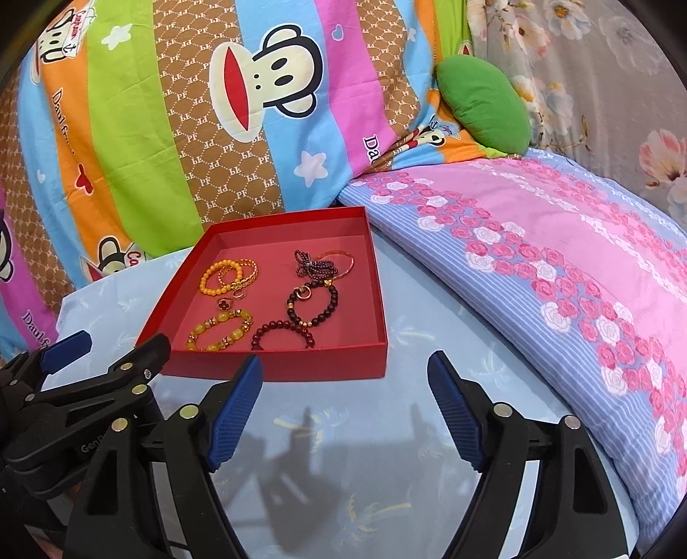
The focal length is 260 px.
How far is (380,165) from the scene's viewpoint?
484mm

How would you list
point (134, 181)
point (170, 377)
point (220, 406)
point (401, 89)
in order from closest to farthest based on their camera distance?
point (220, 406) → point (170, 377) → point (134, 181) → point (401, 89)

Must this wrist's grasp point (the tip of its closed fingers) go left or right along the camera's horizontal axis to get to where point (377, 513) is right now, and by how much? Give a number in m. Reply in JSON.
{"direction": "right", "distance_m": 0.021}

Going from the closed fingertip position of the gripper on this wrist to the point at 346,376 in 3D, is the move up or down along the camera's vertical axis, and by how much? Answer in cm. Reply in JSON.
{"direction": "down", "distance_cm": 3.5}

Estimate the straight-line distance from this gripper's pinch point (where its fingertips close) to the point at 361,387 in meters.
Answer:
0.10

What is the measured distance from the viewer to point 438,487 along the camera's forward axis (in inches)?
5.56

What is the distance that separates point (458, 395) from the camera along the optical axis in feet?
0.27

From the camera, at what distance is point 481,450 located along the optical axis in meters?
0.06

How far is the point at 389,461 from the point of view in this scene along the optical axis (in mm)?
164

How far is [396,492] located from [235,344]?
8.10 inches

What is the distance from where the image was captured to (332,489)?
150 mm

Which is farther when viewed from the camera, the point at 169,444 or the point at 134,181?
the point at 134,181

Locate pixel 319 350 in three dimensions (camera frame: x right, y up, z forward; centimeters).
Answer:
(-1.8, -4.3, 18.6)

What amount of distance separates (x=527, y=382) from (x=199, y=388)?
30.7cm

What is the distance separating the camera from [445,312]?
266mm

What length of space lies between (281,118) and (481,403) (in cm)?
43.3

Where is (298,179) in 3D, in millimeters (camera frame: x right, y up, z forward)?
(-75, 178, 403)

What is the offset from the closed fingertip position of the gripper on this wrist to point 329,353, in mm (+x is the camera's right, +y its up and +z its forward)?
(-12, -10, 60)

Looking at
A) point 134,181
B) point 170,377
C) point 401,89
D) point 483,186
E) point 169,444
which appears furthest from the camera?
point 401,89

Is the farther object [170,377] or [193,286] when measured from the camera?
[193,286]

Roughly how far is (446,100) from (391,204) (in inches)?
18.75

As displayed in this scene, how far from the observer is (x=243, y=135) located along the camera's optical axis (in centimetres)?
33.9

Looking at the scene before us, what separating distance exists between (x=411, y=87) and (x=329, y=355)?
0.60m

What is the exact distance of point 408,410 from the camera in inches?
7.60

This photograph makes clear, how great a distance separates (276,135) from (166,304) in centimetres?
29.3

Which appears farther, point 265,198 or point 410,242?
point 265,198

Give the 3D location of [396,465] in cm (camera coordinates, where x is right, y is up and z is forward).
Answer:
(3.8, -12.7, 16.0)
